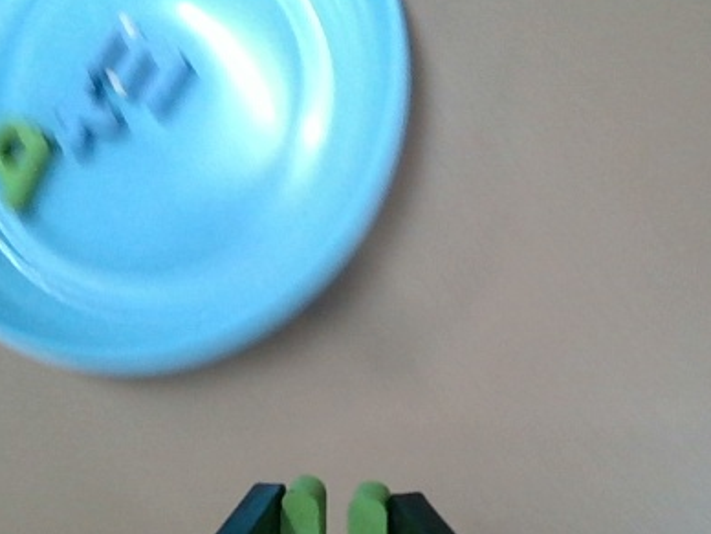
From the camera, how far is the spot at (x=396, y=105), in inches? 9.1in
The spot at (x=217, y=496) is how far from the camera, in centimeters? 26.1cm
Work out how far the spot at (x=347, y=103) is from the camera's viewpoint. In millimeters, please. 249mm
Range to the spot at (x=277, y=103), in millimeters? 261mm
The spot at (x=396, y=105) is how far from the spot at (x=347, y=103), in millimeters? 24mm
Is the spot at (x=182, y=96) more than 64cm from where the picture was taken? nope
